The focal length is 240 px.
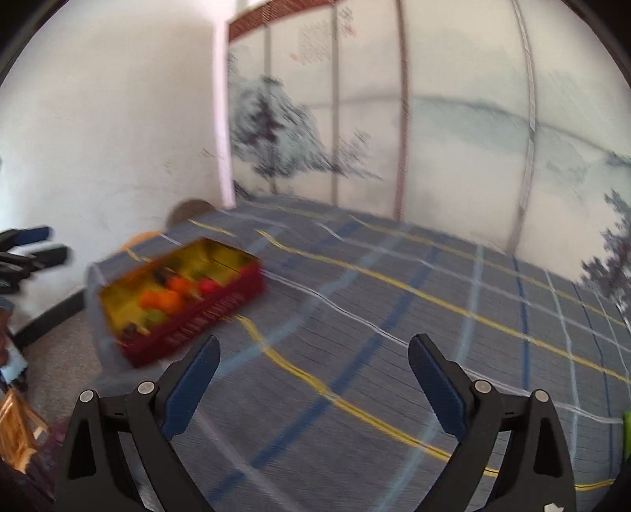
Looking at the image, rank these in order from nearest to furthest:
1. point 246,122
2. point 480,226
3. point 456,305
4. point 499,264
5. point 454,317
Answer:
point 454,317 < point 456,305 < point 499,264 < point 480,226 < point 246,122

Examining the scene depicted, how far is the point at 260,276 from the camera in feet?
1.138

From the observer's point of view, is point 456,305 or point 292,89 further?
point 292,89

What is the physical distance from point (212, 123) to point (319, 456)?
2.099m

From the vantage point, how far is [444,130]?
68.2 centimetres

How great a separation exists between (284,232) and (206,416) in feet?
1.327

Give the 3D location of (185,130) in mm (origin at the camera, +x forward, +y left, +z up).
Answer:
(1433, 967, 1034)

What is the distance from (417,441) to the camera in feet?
0.532

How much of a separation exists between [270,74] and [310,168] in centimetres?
71.9

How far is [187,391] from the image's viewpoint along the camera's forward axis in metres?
0.070

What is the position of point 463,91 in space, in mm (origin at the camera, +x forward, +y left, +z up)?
(561, -523, 619)

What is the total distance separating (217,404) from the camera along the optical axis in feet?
0.644

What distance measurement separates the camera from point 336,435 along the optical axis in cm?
17.6

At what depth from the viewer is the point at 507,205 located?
648 millimetres

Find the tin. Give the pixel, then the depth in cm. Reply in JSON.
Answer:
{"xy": [221, 310], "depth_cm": 29.8}

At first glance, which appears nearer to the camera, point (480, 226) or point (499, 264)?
point (499, 264)

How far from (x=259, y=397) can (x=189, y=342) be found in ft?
0.390

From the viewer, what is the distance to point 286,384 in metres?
0.225
